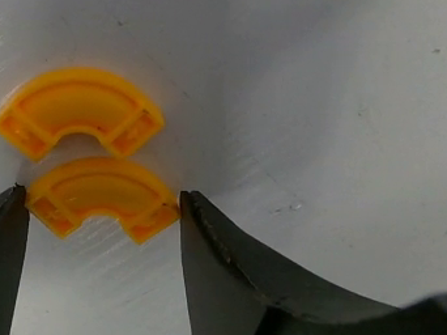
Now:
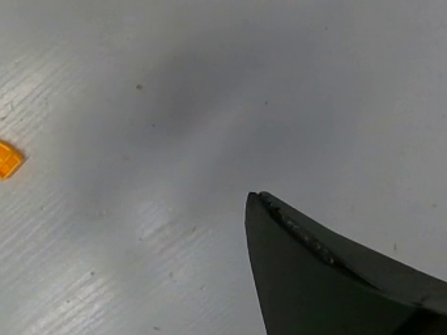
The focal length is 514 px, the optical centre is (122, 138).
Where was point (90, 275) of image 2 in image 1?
hidden
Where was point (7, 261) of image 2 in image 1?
[114, 276]
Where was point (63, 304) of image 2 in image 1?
out of view
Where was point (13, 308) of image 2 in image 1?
out of view
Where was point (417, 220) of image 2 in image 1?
out of view
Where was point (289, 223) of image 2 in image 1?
on the gripper
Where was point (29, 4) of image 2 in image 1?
out of view
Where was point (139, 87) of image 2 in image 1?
out of view
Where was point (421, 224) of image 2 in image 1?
out of view
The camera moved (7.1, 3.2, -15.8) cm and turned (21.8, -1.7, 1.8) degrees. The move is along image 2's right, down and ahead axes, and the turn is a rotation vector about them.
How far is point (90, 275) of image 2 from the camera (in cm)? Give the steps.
In image 1: hidden, so can't triangulate
Estimated depth ≈ 29.7 cm
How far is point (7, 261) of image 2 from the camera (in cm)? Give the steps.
In image 1: (114, 276)
Lens distortion: small
With the camera's turn undone = (114, 276) rotated by (-21.8, 1.7, -1.8) degrees = (138, 523)
Shift in y = 523 - 261 = 262 px
Pixels from centre = 523 - 138 = 385 px
Depth = (focal length * move down - pixels from centre * move ahead) / shift = (514 * 3.2 - 385 * (-15.8)) / 262 = (1644.8 - (-6083)) / 262 = 7727.8 / 262 = 29.5 cm
